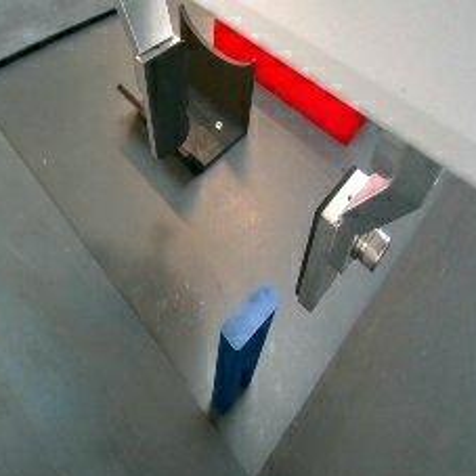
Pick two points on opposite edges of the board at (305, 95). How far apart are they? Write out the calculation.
True span: about 22.9 cm
Edge pixels: (214, 29), (355, 131)
Span in the image = sqrt((355 - 214)^2 + (131 - 29)^2) = 174 px
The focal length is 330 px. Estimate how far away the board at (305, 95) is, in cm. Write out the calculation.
Distance = focal length * true span / span in the image = 330 * 22.9 / 174 = 43.4 cm
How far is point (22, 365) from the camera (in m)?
0.186
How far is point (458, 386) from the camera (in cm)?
20.2
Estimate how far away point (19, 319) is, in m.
0.207
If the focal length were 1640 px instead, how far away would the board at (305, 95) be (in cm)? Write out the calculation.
Distance = focal length * true span / span in the image = 1640 * 22.9 / 174 = 215.8 cm
